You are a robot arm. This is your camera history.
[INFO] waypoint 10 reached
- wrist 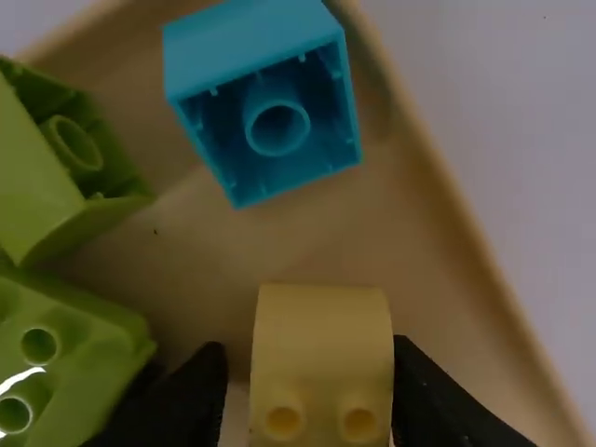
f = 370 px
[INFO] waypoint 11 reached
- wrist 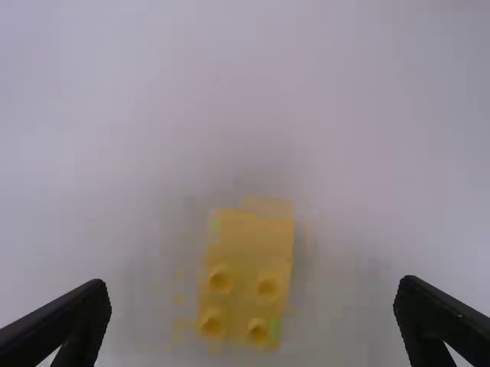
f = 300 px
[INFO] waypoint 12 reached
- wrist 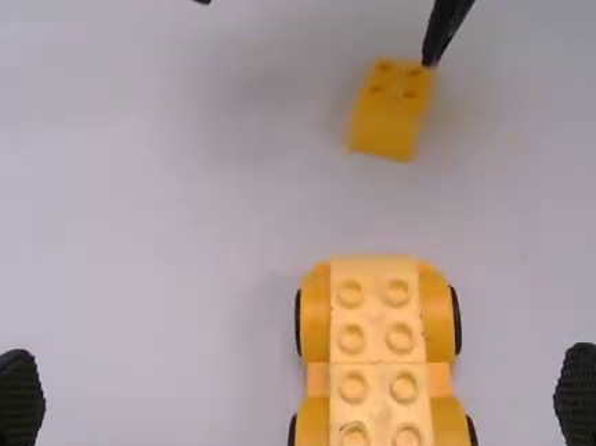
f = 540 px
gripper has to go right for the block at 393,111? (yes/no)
Yes

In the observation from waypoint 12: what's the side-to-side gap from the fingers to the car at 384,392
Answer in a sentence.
I'd say 3 centimetres right.

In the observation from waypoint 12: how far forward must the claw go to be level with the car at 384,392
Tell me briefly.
5 centimetres in the pointing direction.

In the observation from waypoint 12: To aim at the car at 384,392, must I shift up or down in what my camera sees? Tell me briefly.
Down from the camera's view.

